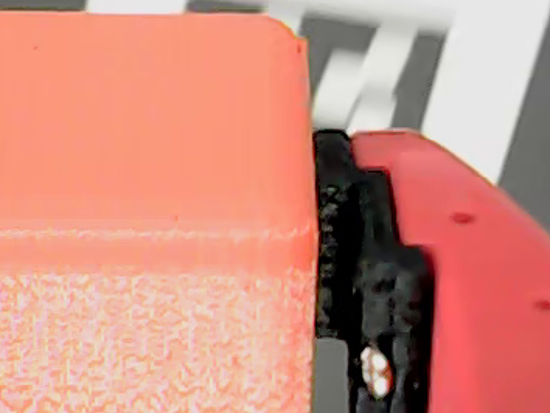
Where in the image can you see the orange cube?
(100, 247)

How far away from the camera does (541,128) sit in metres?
0.178

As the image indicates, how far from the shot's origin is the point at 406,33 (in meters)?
0.169

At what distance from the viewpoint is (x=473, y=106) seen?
0.176 metres

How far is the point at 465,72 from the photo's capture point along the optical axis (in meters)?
0.173

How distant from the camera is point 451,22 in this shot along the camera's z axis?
6.64 inches

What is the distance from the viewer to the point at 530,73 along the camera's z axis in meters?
0.173

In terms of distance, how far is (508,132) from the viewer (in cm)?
17.8

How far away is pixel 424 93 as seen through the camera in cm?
17.4
